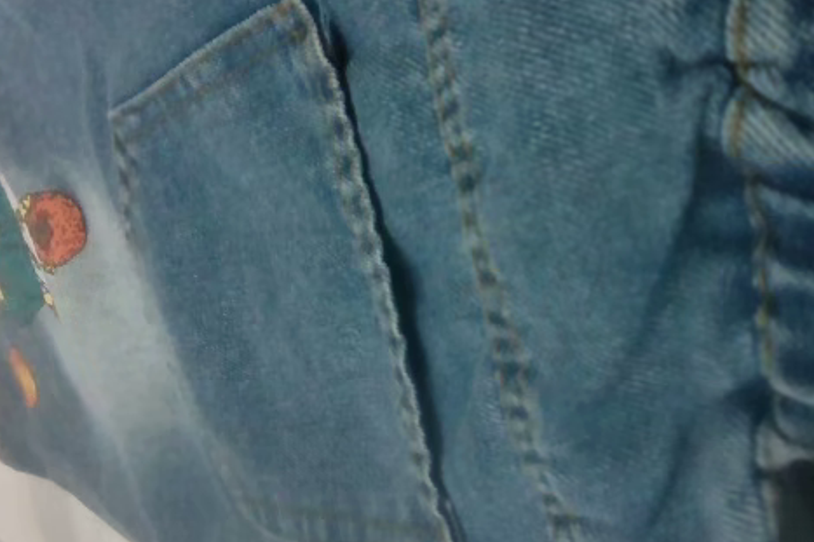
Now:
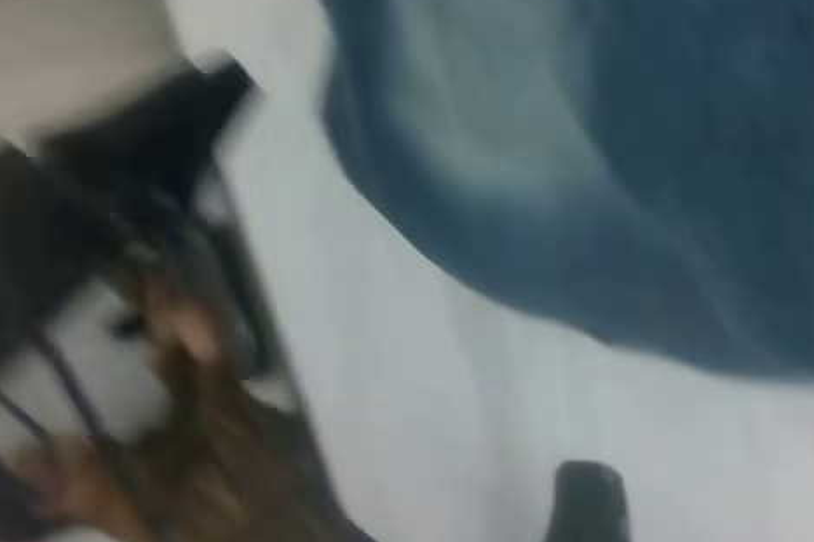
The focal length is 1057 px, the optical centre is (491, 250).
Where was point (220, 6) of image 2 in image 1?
out of view
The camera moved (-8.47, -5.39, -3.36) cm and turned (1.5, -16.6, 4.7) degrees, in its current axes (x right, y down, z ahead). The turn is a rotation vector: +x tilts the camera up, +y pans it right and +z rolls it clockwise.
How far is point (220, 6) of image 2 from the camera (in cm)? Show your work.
Match in image 1: out of view, so can't triangulate
Depth by eye ≈ 76.5 cm
